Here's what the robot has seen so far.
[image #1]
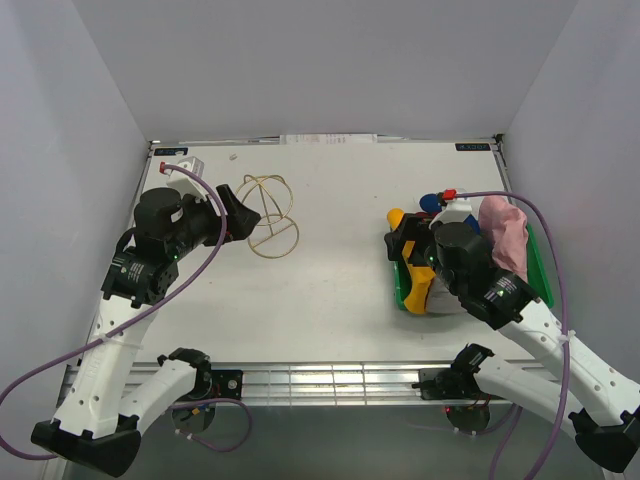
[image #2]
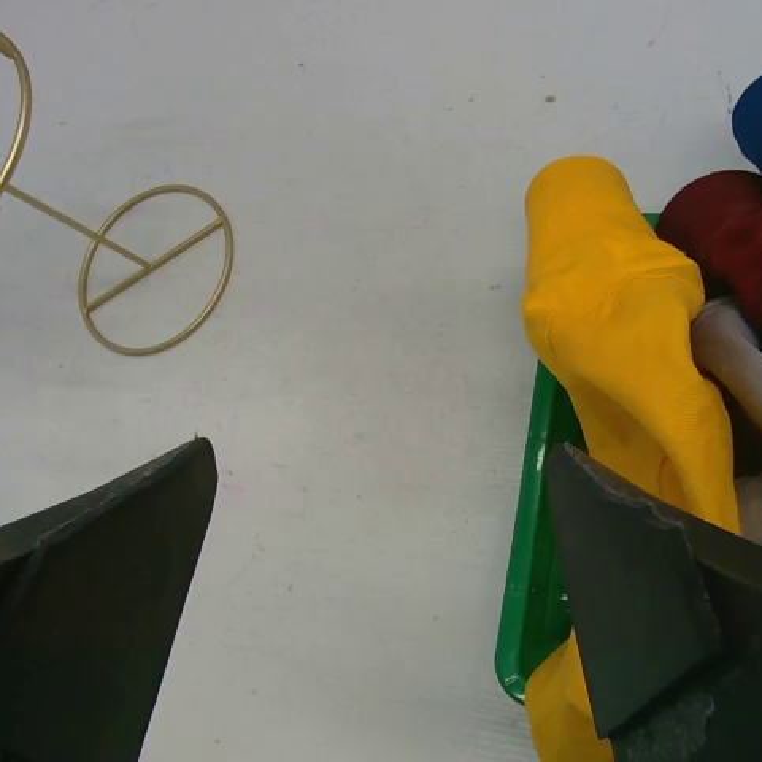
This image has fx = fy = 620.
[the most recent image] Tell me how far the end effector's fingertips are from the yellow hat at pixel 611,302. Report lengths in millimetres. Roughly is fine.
100 mm
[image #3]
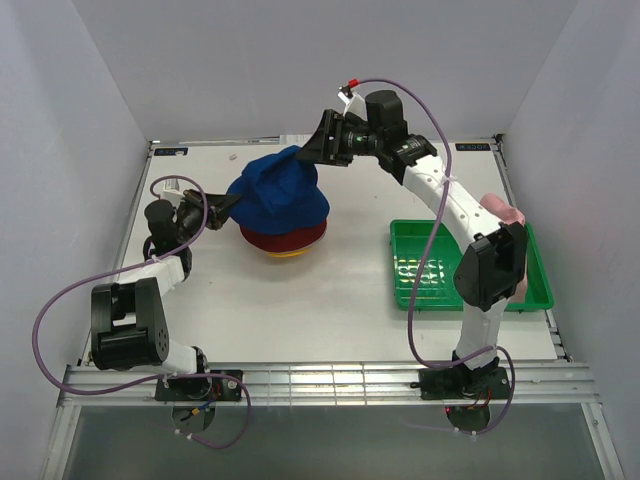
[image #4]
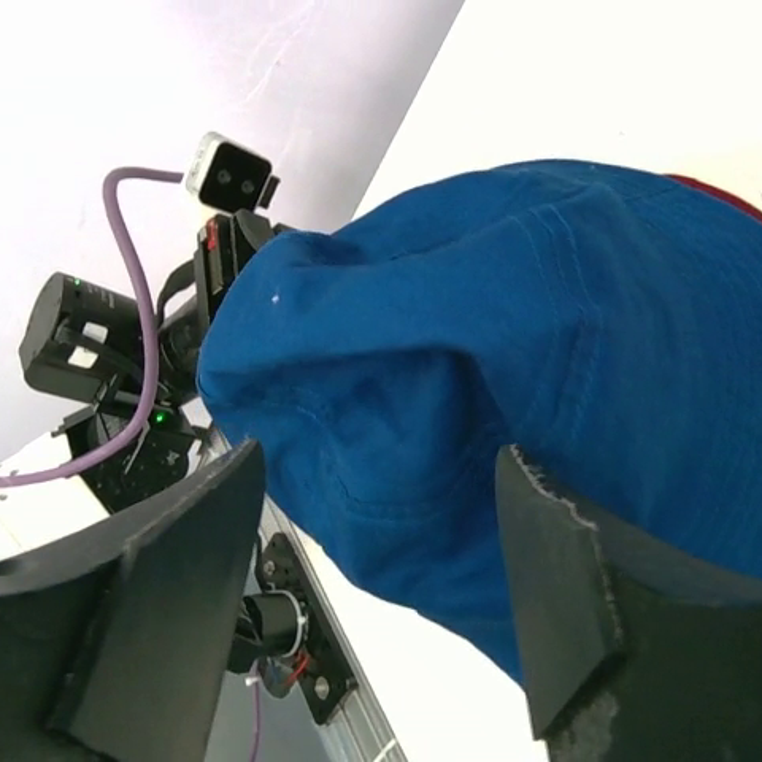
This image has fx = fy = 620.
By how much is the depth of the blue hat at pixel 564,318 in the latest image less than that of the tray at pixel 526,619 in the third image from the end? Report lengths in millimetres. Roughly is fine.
138 mm
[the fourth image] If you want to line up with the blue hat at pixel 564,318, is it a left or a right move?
right
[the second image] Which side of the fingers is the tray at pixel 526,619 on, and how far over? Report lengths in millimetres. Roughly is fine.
63 mm right
